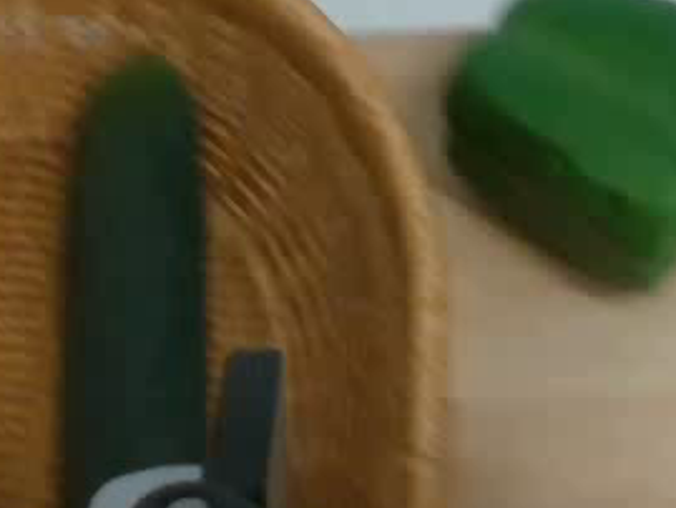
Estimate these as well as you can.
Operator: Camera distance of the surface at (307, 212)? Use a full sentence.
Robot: The surface at (307, 212) sits 0.430 m from the camera.
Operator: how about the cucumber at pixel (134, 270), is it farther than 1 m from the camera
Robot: No
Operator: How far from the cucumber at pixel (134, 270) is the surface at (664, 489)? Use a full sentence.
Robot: The vector from the surface at (664, 489) to the cucumber at pixel (134, 270) has a length of 0.155 m.
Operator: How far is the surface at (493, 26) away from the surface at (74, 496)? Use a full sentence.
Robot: The distance separating the surface at (493, 26) and the surface at (74, 496) is roughly 0.167 m.
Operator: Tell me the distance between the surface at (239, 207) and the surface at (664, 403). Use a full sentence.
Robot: The surface at (664, 403) lies at a distance from the surface at (239, 207) of about 0.133 m.
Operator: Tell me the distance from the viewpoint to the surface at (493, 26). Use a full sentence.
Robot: Seen from the camera, the surface at (493, 26) lies at a depth of 0.414 m.
